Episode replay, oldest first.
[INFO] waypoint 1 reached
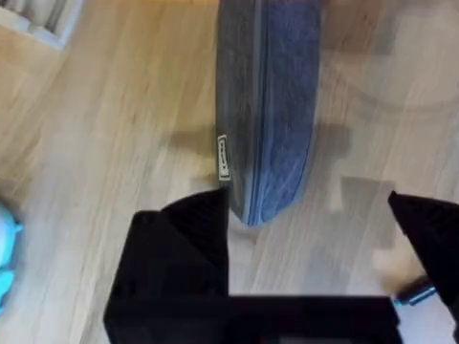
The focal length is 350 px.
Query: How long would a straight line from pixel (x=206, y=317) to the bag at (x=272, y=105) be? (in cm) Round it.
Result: Around 16 centimetres
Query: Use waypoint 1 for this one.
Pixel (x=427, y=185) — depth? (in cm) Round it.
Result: Around 31 centimetres
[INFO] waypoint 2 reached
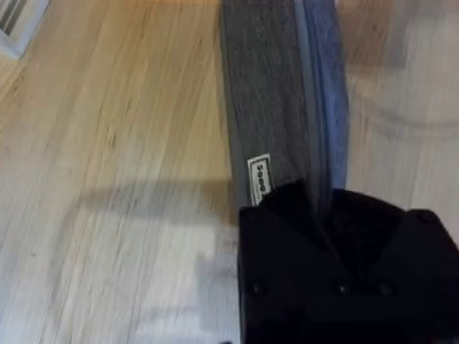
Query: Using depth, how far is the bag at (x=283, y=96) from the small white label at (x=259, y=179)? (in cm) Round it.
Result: Around 5 centimetres
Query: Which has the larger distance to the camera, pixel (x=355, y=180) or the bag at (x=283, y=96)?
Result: Pixel (x=355, y=180)
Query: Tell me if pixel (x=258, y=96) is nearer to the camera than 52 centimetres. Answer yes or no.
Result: Yes
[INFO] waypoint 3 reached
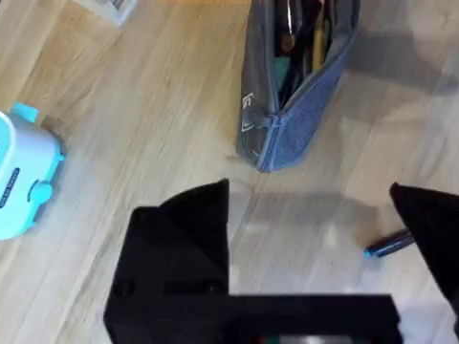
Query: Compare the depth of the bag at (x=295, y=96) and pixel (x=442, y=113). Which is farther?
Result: Pixel (x=442, y=113)
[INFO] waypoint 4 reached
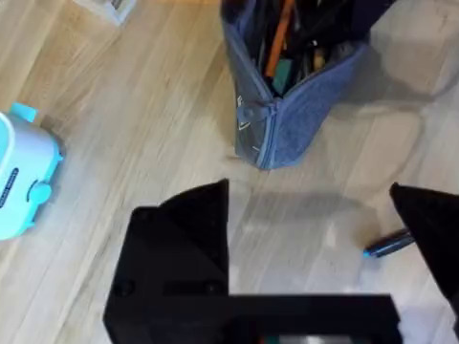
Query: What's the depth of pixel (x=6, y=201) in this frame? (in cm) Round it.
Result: Around 35 centimetres
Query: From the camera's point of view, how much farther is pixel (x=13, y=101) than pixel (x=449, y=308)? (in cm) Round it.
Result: Around 9 centimetres
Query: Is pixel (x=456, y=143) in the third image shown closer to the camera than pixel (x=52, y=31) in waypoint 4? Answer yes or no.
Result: Yes
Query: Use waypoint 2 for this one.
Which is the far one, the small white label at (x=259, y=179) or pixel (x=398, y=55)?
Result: Pixel (x=398, y=55)
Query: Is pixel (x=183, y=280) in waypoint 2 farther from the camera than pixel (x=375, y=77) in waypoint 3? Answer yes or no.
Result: No
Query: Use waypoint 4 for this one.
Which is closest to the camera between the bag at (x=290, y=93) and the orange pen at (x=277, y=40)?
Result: The bag
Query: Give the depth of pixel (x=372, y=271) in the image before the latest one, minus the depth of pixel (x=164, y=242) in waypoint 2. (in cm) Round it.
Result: 11 centimetres
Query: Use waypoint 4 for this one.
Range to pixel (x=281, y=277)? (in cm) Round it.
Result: Around 38 centimetres
